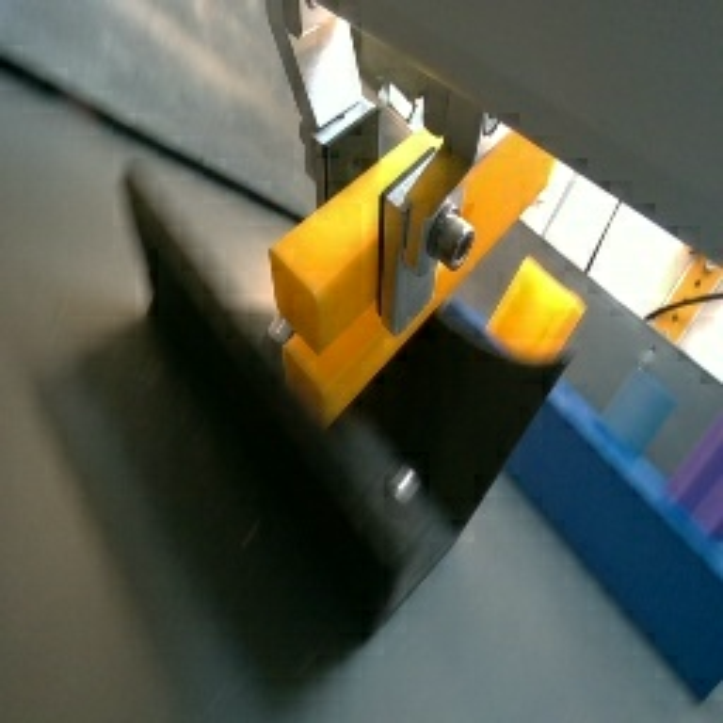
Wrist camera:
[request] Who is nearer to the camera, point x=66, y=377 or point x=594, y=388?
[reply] point x=66, y=377
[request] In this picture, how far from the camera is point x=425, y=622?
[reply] approx. 0.140 m
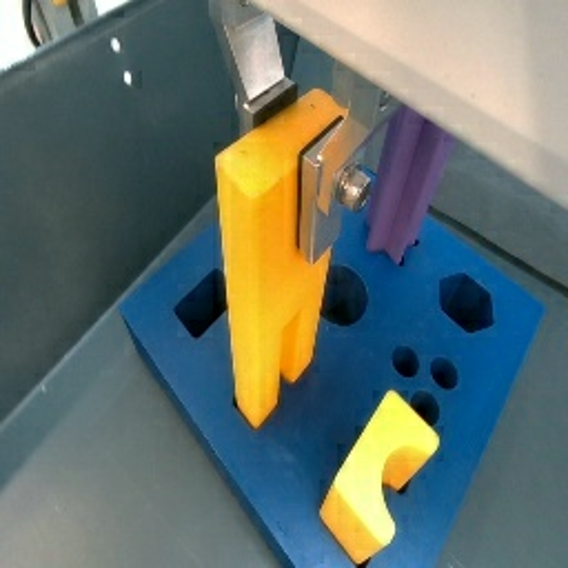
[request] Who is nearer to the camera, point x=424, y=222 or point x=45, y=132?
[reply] point x=45, y=132
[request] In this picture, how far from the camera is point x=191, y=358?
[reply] approx. 0.230 m
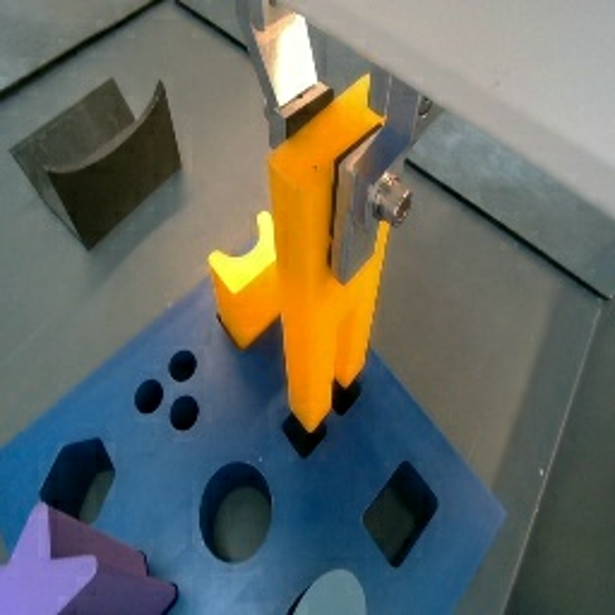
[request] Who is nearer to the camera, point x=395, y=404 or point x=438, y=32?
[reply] point x=438, y=32
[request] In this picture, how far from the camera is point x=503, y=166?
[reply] approx. 0.379 m
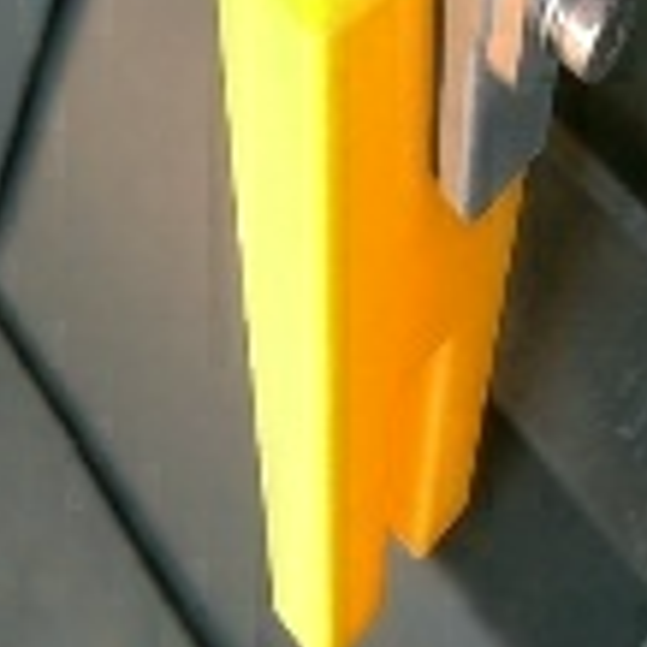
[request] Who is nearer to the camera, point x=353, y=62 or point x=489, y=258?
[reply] point x=353, y=62
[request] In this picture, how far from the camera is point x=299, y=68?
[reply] approx. 0.125 m
